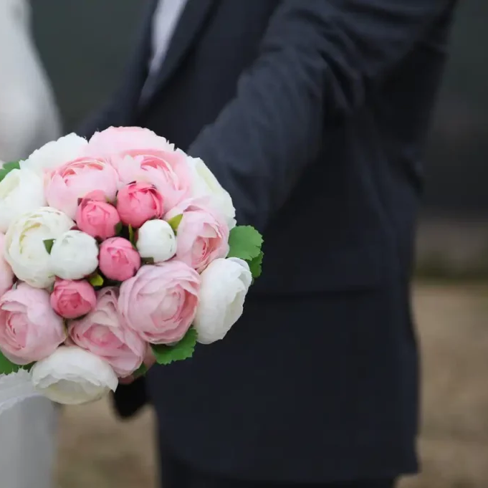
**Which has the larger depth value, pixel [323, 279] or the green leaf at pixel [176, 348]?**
pixel [323, 279]

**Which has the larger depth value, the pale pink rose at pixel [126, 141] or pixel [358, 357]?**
pixel [358, 357]

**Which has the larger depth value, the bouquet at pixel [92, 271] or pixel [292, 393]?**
pixel [292, 393]

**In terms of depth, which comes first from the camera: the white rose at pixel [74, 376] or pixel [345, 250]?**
white rose at pixel [74, 376]

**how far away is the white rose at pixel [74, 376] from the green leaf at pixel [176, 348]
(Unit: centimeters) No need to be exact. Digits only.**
8

